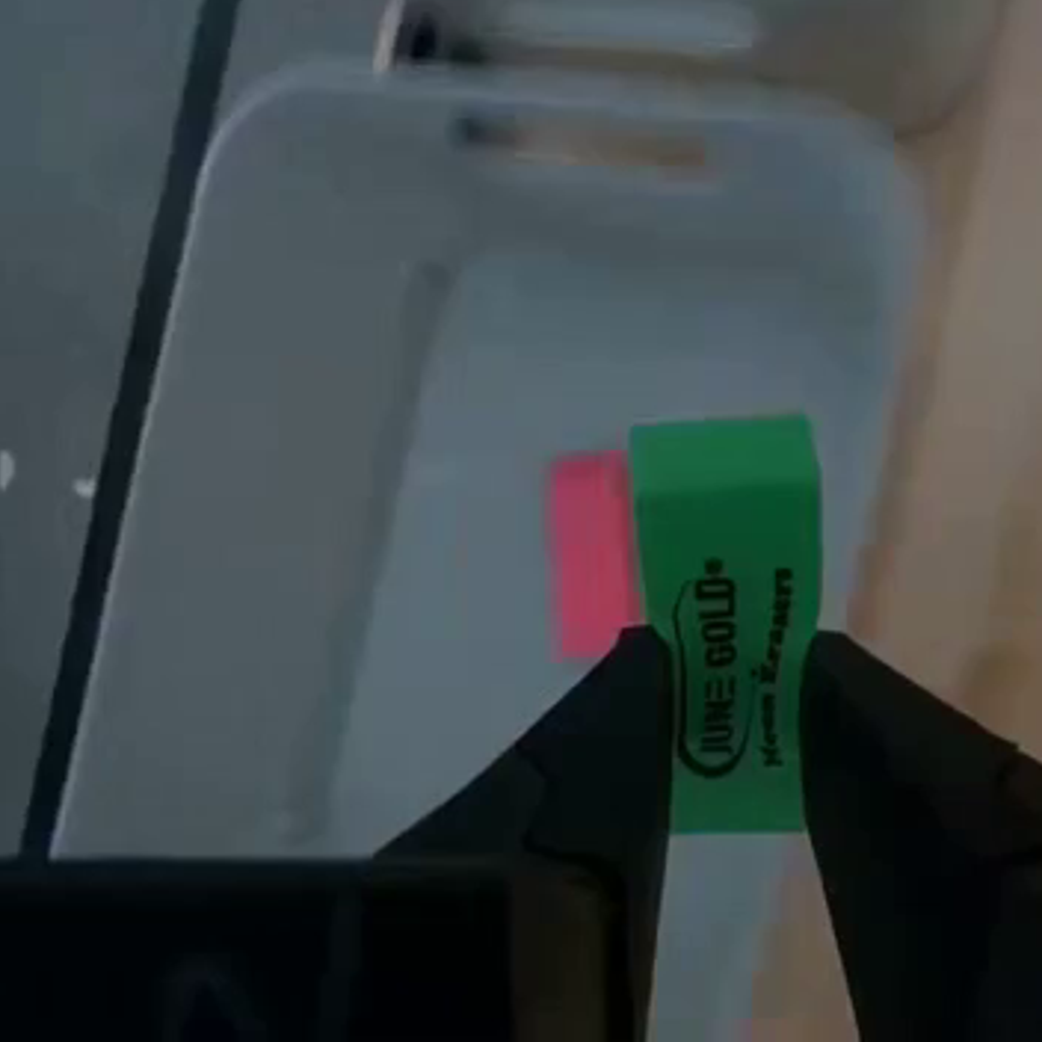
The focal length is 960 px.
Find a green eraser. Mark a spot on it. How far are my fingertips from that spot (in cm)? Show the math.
Where the fingertips would meet: pixel (752, 685), depth: about 11.0 cm
Green eraser: pixel (726, 475), depth: about 9.4 cm
Forward = object depth - fingertip depth = 9.4 - 11.0 = -1.6 cm
Right of the fingertips: about -0.4 cm
Down from the fingertips: about -2.3 cm
Distance = sqrt(forward^2 + right^2 + down^2) = sqrt((-1.6)^2 + (-0.4)^2 + (-2.3)^2) = 2.8 cm
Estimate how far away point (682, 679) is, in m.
0.100
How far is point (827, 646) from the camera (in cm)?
9.9
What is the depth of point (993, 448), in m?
0.211
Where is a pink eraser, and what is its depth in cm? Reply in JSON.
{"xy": [593, 584], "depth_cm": 22.7}
